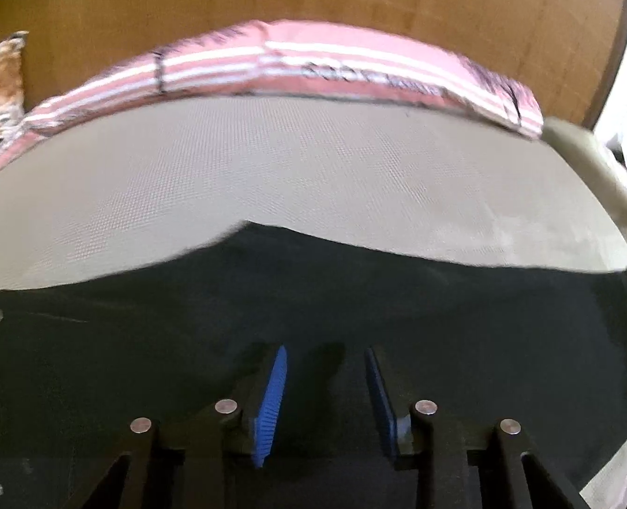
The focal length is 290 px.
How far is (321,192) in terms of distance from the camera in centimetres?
23.0

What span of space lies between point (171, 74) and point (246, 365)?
1.212 feet

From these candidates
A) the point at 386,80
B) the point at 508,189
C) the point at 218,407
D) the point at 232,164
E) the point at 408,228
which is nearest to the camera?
the point at 218,407

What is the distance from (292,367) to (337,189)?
15.2cm

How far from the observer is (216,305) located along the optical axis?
149 mm

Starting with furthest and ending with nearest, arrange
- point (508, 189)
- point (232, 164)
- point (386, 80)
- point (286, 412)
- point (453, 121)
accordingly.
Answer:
1. point (453, 121)
2. point (386, 80)
3. point (508, 189)
4. point (232, 164)
5. point (286, 412)

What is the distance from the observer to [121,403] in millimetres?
107

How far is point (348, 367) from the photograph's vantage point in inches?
5.40

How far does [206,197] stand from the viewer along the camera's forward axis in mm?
215

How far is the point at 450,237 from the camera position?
0.711 ft

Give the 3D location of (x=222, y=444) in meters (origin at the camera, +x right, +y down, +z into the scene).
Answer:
(-0.024, 0.048, 0.059)

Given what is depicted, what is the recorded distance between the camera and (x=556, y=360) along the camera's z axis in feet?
0.489

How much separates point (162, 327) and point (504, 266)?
0.250 metres

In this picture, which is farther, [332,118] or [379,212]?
[332,118]

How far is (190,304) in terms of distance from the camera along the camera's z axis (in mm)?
147

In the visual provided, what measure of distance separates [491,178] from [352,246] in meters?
0.235

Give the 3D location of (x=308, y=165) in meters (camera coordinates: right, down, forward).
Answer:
(-0.005, -0.081, 0.252)

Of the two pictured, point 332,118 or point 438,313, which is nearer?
point 438,313

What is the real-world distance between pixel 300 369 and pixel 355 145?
0.763ft

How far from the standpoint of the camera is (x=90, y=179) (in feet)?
0.733

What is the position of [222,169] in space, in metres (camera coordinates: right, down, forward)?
(-0.081, -0.076, 0.238)

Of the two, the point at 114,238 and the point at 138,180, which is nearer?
the point at 114,238

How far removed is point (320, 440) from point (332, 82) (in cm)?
38.7
